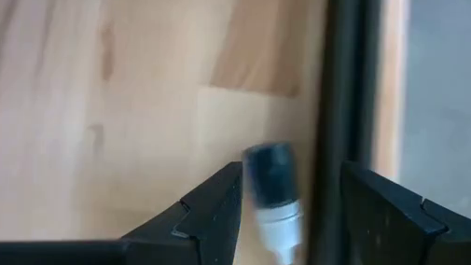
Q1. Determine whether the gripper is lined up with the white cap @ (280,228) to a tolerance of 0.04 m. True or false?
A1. True

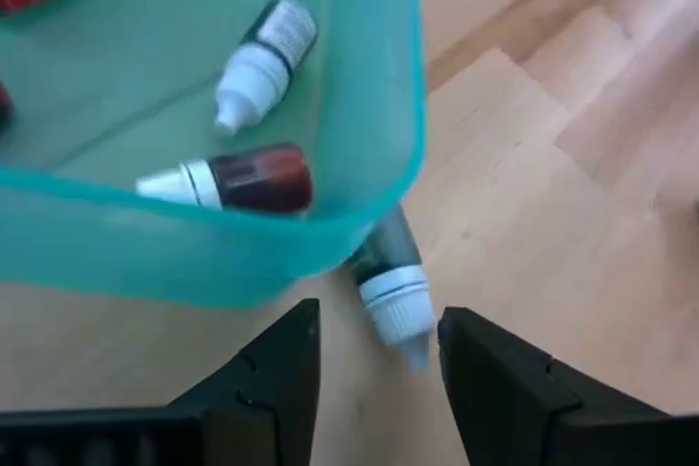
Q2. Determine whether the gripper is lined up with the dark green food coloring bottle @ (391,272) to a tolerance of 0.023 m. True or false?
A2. True

